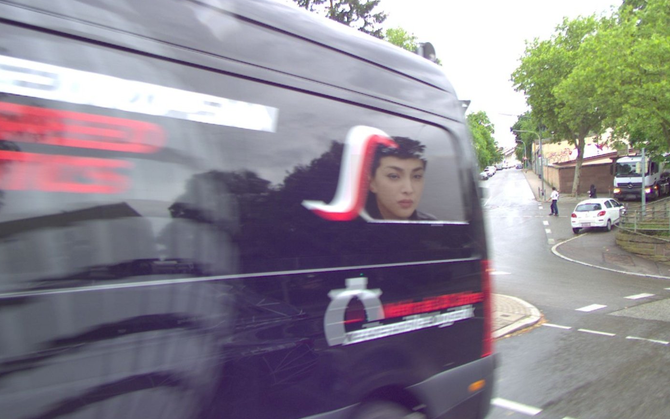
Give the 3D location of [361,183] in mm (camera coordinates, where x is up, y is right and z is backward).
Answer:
(114, 116, -2197)

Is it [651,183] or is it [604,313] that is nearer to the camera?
[604,313]

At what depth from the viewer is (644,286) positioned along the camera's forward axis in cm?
1280

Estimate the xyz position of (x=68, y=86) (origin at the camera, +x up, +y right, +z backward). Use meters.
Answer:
(0.37, -0.84, -1.48)

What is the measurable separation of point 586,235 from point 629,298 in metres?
12.9

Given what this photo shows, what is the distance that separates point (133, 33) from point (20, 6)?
34 centimetres

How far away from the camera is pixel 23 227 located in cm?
133

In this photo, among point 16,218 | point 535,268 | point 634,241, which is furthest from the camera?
point 634,241

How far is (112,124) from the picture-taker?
154 cm

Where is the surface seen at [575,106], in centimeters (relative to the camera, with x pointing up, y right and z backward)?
(437, 1061, -2179)

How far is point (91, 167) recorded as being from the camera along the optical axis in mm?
1439

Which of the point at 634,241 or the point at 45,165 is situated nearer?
the point at 45,165

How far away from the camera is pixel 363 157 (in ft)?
7.47

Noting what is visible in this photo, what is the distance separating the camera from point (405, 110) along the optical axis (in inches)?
98.3

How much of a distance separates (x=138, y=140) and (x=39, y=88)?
0.31 meters

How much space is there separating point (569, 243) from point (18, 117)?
2255 centimetres

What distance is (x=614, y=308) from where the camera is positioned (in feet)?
30.6

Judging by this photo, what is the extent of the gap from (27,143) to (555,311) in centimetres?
930

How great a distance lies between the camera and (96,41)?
60.6 inches

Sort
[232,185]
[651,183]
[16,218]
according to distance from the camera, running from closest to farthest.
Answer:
[16,218], [232,185], [651,183]

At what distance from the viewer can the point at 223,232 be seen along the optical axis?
64.2 inches

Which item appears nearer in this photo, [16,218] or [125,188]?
[16,218]

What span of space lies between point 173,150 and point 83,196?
1.16 ft
